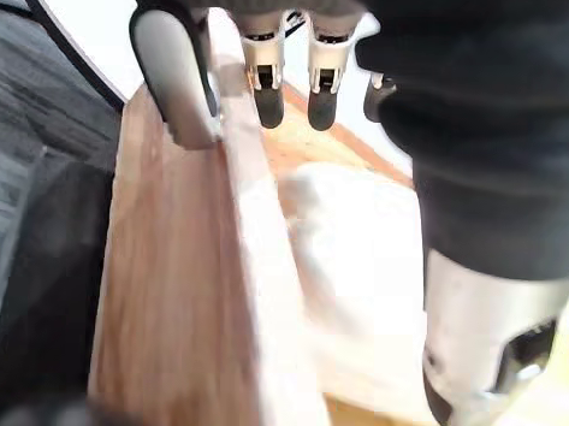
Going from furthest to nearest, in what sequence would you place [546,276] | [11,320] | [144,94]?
[144,94]
[11,320]
[546,276]

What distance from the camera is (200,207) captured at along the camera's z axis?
0.354 ft

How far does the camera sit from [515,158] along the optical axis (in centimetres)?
4.9

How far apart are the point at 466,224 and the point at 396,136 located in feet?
0.063

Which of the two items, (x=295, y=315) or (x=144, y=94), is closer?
(x=295, y=315)

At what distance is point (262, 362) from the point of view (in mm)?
74

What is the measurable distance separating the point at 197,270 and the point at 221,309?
0.017 meters

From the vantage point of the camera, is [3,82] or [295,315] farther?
[3,82]

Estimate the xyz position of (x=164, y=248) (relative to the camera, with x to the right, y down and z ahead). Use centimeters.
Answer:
(-3.7, 1.1, 11.4)

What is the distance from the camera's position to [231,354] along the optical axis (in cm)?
8.0

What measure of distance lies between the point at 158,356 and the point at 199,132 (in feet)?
0.199

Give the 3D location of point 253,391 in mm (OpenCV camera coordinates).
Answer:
(-6, 35, 72)

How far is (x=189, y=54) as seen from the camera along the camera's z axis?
0.084 metres

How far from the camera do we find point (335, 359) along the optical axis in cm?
13.3

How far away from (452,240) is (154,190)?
103 mm

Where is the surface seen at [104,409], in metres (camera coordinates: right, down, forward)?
(-0.049, 0.053, 0.102)

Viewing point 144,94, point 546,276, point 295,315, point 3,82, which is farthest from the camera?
point 3,82

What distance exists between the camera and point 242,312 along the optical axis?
0.081 metres

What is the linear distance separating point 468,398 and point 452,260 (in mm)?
37

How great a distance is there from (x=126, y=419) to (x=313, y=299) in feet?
0.219

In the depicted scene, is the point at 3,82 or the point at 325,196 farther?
the point at 3,82

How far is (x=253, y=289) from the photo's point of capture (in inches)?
3.24

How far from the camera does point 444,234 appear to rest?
6.4cm
